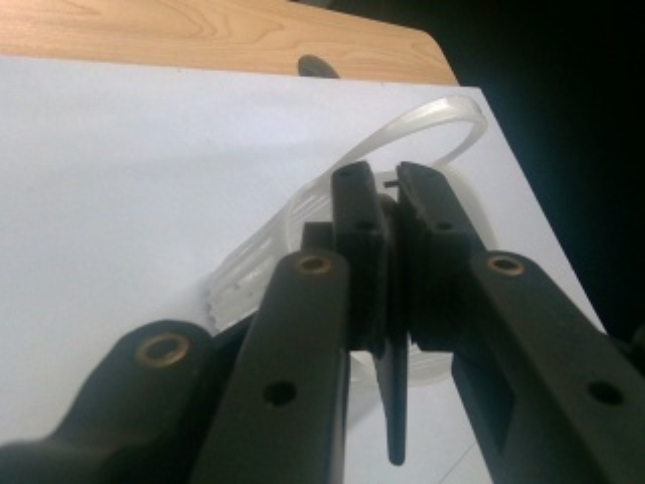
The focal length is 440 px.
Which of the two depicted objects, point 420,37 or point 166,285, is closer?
point 166,285

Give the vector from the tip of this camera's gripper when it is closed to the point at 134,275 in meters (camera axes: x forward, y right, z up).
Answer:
(0.107, -0.101, -0.020)

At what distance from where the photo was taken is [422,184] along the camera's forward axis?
0.104 meters

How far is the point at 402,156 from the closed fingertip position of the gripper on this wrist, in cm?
29.0

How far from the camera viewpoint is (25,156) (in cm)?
20.7

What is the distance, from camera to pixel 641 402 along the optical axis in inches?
1.92

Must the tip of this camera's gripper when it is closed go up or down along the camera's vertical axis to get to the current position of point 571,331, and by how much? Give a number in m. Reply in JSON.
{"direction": "down", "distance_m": 0.018}

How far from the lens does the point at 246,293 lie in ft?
0.633

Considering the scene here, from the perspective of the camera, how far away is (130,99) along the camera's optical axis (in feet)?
0.815

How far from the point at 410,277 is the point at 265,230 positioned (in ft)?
0.312

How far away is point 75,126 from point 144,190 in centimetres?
4.4

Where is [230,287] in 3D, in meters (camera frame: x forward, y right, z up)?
(0.199, -0.041, -0.020)

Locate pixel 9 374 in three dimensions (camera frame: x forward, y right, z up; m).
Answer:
(0.174, -0.118, -0.050)

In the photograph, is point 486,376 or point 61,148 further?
point 61,148

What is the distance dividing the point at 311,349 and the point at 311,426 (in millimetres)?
13

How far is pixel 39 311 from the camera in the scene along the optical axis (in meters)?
0.187

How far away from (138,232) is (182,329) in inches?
6.74

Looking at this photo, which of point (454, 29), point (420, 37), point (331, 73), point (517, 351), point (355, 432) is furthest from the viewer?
point (454, 29)

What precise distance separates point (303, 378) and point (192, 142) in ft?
0.754

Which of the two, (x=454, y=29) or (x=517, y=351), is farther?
(x=454, y=29)

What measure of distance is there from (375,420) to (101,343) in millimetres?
155

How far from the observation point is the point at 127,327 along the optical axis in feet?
0.667

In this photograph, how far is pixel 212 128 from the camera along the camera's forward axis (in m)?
0.273

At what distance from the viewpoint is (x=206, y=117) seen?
0.897ft

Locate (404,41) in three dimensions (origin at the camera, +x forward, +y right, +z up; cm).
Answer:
(51.2, 9.7, 23.8)

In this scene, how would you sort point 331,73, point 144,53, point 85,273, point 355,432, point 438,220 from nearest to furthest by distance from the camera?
1. point 438,220
2. point 85,273
3. point 355,432
4. point 144,53
5. point 331,73

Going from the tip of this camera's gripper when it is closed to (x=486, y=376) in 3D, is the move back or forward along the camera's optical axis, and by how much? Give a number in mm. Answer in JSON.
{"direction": "back", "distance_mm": 35}
